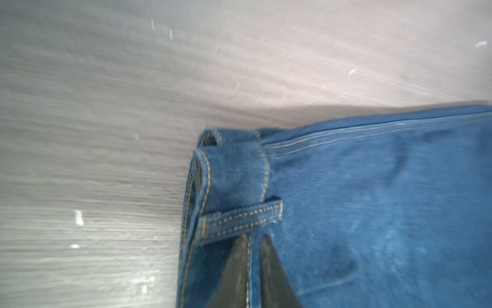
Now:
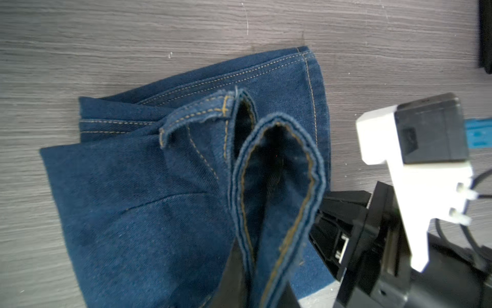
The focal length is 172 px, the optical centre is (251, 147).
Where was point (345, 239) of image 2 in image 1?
out of view
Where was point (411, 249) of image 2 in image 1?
out of view
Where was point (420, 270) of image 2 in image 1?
out of view
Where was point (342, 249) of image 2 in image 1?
out of view
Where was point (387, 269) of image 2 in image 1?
out of view
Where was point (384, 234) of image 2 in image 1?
out of view
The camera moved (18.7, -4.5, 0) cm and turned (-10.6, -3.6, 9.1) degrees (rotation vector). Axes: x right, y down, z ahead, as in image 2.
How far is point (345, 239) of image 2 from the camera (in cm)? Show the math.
Match in image 1: out of view, so can't triangulate
Depth by eye ≈ 14.1 cm
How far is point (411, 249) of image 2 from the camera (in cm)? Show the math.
Match in image 1: out of view, so can't triangulate
Depth by eye ≈ 10.9 cm
